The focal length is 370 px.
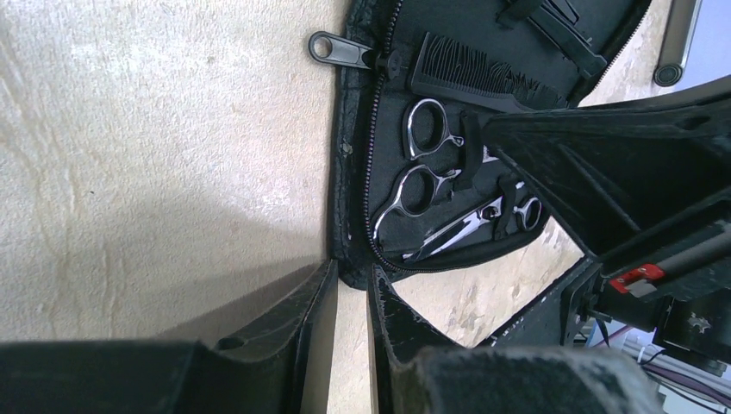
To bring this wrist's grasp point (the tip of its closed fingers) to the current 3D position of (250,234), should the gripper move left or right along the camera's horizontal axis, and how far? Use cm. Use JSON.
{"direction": "left", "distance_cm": 3.4}

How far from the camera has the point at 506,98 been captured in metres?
0.202

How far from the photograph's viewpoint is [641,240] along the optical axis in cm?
14.9

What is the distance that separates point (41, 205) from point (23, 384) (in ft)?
0.263

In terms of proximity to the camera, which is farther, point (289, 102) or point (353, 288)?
point (353, 288)

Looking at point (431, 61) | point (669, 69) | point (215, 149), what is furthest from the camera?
point (669, 69)

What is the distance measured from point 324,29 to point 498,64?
0.324ft

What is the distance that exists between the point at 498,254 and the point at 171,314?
0.191m

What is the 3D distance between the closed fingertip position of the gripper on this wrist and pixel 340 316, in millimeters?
34

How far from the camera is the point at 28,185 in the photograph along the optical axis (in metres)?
0.087

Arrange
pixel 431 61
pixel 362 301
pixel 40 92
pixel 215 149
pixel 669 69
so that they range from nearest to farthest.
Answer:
pixel 40 92
pixel 215 149
pixel 431 61
pixel 362 301
pixel 669 69

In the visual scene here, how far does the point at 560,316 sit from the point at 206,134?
1.307 ft

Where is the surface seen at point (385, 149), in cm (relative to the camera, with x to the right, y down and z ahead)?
(0.6, -2.5, 15.6)

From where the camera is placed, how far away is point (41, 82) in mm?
85

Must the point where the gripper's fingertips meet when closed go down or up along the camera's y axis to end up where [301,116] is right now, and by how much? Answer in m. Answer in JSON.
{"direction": "up", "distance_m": 0.058}

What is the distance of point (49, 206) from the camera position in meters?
0.091

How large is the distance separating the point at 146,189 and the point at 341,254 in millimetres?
77

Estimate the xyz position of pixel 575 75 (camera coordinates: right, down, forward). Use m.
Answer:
(0.138, -0.091, 0.247)

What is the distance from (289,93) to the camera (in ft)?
0.419

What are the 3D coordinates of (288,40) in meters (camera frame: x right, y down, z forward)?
(-0.028, -0.057, 0.123)

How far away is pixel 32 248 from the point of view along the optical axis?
90 millimetres

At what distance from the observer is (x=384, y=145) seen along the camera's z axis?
15.5 centimetres

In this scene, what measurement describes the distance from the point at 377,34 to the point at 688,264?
14.3 cm

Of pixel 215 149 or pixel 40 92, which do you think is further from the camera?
pixel 215 149

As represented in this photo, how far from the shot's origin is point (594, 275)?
1.384ft

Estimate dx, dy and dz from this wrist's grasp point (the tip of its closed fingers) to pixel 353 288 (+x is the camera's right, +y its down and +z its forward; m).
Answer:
(0.000, 0.012, 0.023)

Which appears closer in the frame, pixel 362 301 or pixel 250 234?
pixel 250 234
